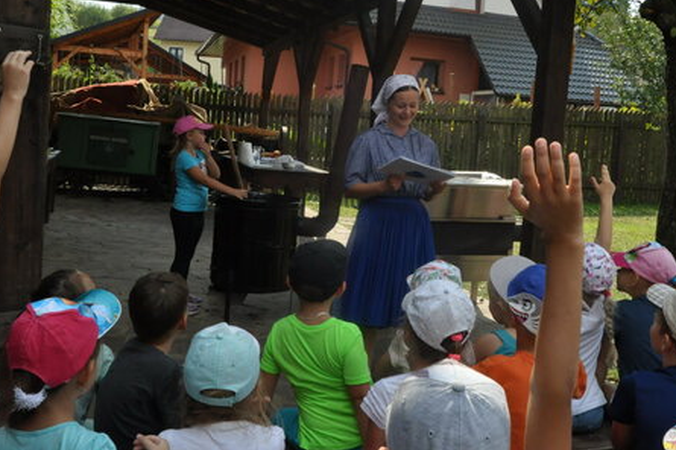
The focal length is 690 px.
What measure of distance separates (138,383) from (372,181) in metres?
1.99

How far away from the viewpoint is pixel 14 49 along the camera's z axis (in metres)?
2.95

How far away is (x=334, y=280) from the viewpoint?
2644 mm

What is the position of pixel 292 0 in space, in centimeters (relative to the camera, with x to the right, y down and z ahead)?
(-68, -335, 1011)

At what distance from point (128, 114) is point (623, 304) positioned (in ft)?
36.2

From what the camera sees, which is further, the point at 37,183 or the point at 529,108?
the point at 529,108

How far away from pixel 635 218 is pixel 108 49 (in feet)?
60.6

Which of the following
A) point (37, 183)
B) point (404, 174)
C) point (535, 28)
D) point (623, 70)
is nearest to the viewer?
point (37, 183)

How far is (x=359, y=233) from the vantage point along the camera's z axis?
3975 millimetres

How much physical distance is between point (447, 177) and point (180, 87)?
1292 cm

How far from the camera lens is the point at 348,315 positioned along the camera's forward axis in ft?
12.9

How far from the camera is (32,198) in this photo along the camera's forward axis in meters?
3.15

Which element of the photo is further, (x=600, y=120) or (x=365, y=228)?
(x=600, y=120)

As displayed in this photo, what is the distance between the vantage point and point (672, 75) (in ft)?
17.6

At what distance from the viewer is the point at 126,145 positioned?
1247 cm

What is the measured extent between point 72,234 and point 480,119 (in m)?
9.84

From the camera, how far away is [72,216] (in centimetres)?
1045

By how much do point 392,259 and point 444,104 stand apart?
1221cm

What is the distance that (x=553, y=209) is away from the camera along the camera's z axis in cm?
126

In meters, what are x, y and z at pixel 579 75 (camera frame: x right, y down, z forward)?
(8.50, -5.27, 24.06)

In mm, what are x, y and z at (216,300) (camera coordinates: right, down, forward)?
(-1090, 671, 6187)

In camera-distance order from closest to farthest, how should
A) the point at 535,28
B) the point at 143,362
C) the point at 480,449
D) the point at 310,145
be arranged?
1. the point at 480,449
2. the point at 143,362
3. the point at 535,28
4. the point at 310,145

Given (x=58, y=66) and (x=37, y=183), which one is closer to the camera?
(x=37, y=183)
